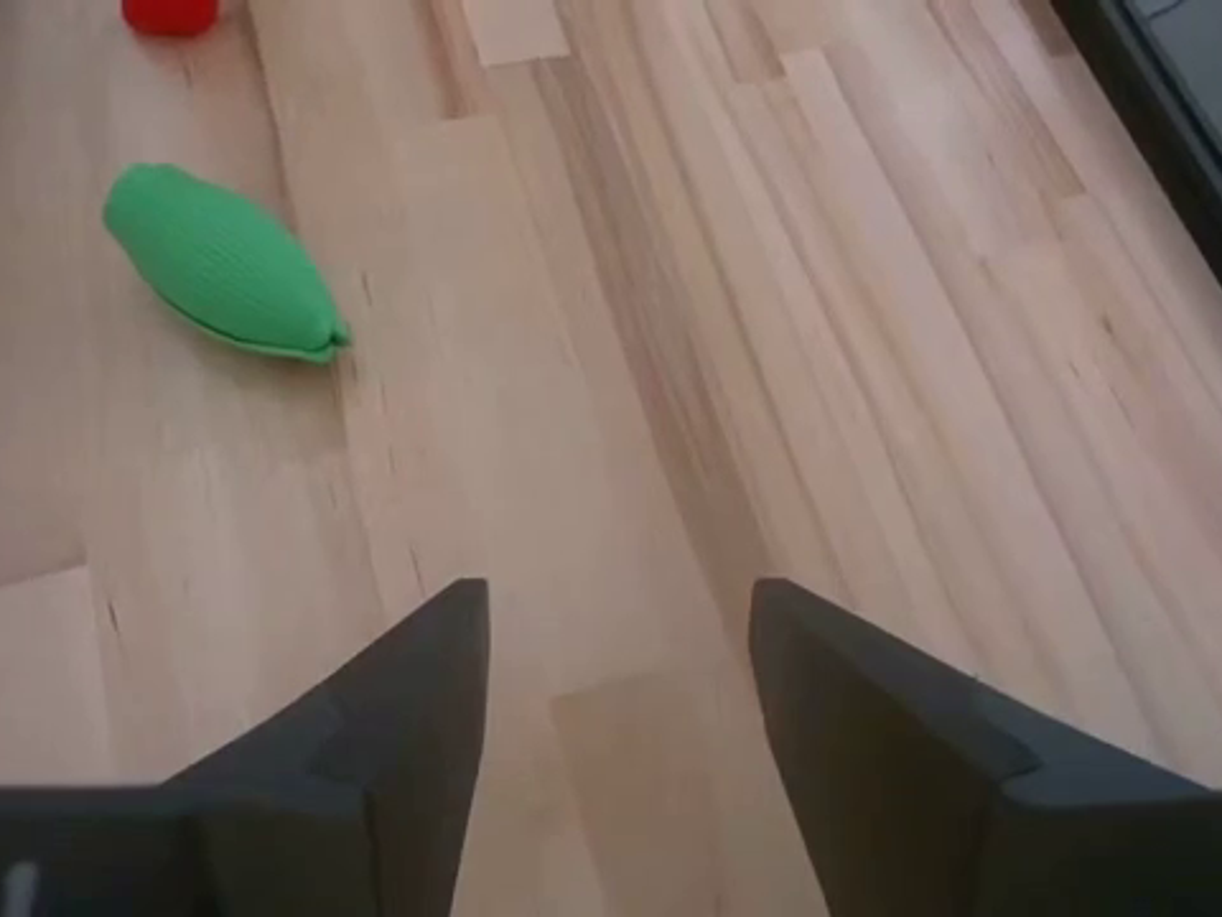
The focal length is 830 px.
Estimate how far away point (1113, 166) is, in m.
0.383
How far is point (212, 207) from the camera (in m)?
0.282
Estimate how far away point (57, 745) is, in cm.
26.0
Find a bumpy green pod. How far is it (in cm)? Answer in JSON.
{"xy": [217, 255], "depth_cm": 27.9}
